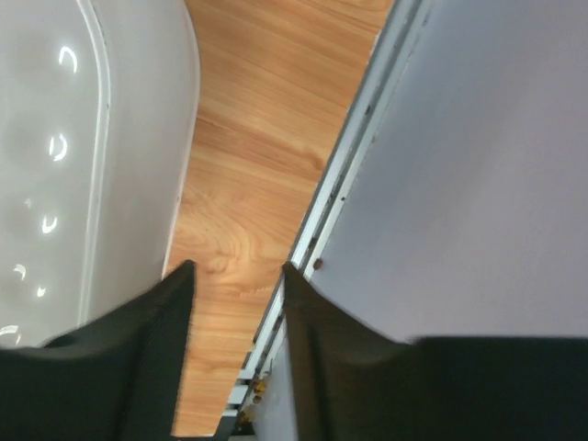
The distance from the camera to pixel (247,271) is 12 in.
Checking pixel (490,69) against pixel (95,169), the farther from the camera turns out to be pixel (490,69).
Between pixel (163,368) and pixel (245,77), the lens is nearest to pixel (163,368).
The real-world distance between pixel (245,77) and pixel (163,368) is approximately 8 in.
The distance from the camera to pixel (202,137) is 10 in.
Pixel (462,208) appears at a camera distance of 11 in.
